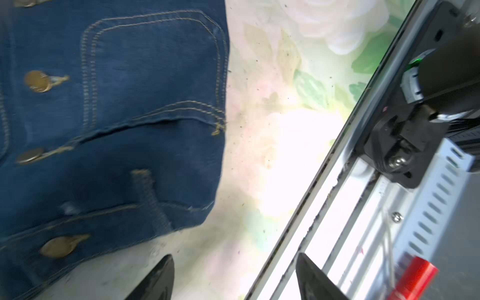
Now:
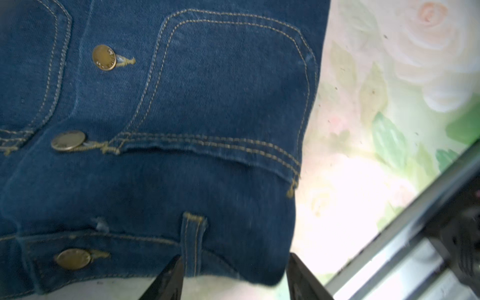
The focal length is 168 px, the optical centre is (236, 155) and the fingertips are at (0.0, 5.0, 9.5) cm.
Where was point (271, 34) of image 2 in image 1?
[180, 23]
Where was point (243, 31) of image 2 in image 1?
[156, 27]
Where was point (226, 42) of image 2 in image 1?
[145, 40]
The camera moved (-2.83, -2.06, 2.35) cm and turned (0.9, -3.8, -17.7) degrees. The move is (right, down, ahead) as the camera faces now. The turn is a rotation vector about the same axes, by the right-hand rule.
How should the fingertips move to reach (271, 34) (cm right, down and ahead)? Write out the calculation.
Same point in image 1: (180, 23)
Lens distortion: small
With the camera's turn undone = (180, 23) rotated by (-0.9, 3.8, 17.7) degrees = (234, 20)
Parallax in x = 234 - 271 = -37 px
Pixels from centre = 234 - 236 = -2 px
Depth = (focal length × move right - pixels from centre × move ahead) / parallax = (168 × (-2.83) - (-2) × 2.35) / (-37) = (-475.44 - (-4.7)) / (-37) = -470.74 / (-37) = 12.7 cm
Right of the camera ≈ 2.6 cm
Down from the camera ≈ -8.6 cm
From the fingertips = (right, down, depth) - fingertips = (2.6, -8.6, 12.7) - (0.0, 5.0, 9.5) = (2.6, -13.6, 3.2) cm
If I closed now, would that point be between the fingertips? no
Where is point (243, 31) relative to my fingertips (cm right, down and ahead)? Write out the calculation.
Same point in image 1: (156, 27)
Lens distortion: small
With the camera's turn undone = (156, 27) rotated by (-0.9, 3.8, 17.7) degrees = (210, 18)
Parallax in x = 210 - 243 = -33 px
Pixels from centre = 210 - 236 = -26 px
Depth = (focal length × move right - pixels from centre × move ahead) / parallax = (168 × (-2.83) - (-26) × 2.35) / (-33) = (-475.44 - (-61.1)) / (-33) = -414.34 / (-33) = 12.6 cm
Right of the camera ≈ 0.5 cm
Down from the camera ≈ -8.8 cm
From the fingertips = (right, down, depth) - fingertips = (0.5, -8.8, 12.6) - (0.0, 5.0, 9.5) = (0.5, -13.8, 3.1) cm
If I closed now, would that point be between the fingertips? no
